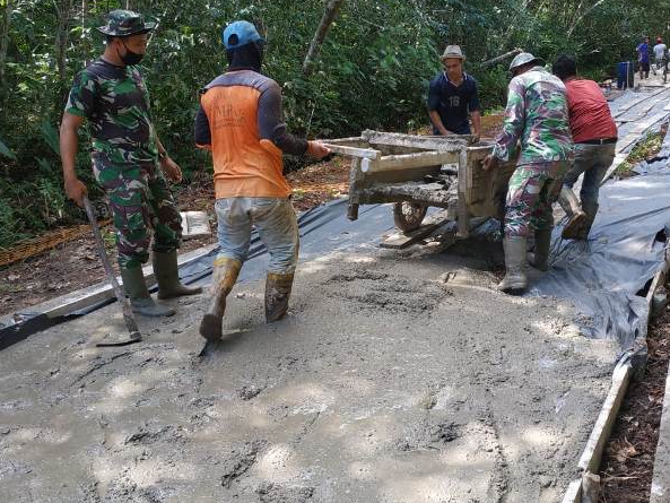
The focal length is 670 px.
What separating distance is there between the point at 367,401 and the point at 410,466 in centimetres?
52

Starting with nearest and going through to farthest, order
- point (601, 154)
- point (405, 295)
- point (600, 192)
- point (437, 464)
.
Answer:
point (437, 464), point (405, 295), point (601, 154), point (600, 192)

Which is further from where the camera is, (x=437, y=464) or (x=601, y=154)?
(x=601, y=154)

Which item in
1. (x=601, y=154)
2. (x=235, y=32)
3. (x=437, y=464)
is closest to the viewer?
(x=437, y=464)

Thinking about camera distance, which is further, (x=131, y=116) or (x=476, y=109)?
(x=476, y=109)

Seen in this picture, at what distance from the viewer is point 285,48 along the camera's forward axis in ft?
30.8

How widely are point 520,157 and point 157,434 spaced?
117 inches

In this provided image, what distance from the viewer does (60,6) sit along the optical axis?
24.3 feet

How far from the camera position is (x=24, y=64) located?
6989mm

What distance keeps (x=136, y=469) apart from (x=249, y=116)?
71.8 inches

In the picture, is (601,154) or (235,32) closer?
(235,32)

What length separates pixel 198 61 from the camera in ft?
27.1

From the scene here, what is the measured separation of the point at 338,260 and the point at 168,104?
432 centimetres

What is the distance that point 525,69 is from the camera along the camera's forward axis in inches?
179

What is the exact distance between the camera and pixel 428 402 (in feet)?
10.0

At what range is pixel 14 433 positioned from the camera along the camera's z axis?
2931 mm

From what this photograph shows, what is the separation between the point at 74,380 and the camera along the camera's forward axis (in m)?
3.39

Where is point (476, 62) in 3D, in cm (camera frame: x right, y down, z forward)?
(342, -456, 1616)

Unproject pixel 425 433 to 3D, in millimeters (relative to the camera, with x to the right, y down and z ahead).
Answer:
(382, 769, 2819)

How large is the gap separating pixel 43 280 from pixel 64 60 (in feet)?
9.86

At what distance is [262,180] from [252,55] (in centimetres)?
66

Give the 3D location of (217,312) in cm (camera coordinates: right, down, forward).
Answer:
(-61, 32, 353)

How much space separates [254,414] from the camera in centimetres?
300
